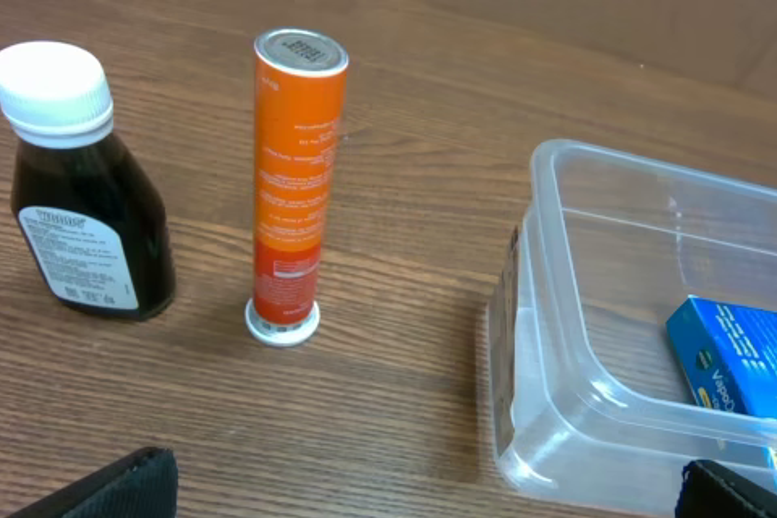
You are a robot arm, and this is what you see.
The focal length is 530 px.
Q: Horizontally, is the gripper on the left of the dark brown bottle?
A: No.
Q: Versus the container at <645, 232>, is the white cap at <47, 78> further right or further left in the image?
A: Left.
Q: Down or up: in the picture, where is the white cap at <47, 78> compared with the container at <645, 232>?
A: Up.
Q: Would a robot that picked up the container at <645, 232> and carried it to the white cap at <47, 78> need to move it farther from the camera or closer to the camera?
A: Closer.
Q: Does the dark brown bottle need to move down or up in the image so that it reaches the white cap at <47, 78>?
A: Up.
